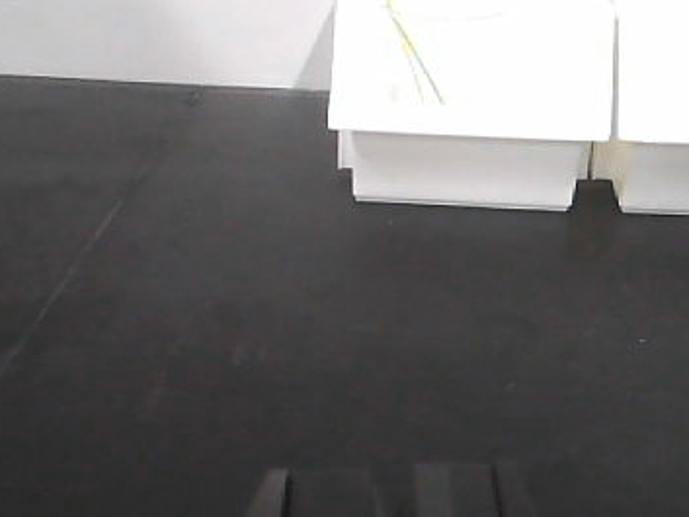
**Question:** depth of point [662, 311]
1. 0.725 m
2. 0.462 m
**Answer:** 2.

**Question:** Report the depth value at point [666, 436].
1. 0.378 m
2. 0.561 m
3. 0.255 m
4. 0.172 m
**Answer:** 1.

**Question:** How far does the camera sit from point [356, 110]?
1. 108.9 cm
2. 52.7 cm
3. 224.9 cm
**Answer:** 2.

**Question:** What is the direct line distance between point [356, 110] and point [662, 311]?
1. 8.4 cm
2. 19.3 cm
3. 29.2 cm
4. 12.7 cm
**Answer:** 2.

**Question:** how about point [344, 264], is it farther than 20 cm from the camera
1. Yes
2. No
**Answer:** 1.

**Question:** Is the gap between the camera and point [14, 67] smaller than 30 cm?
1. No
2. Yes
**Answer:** 1.

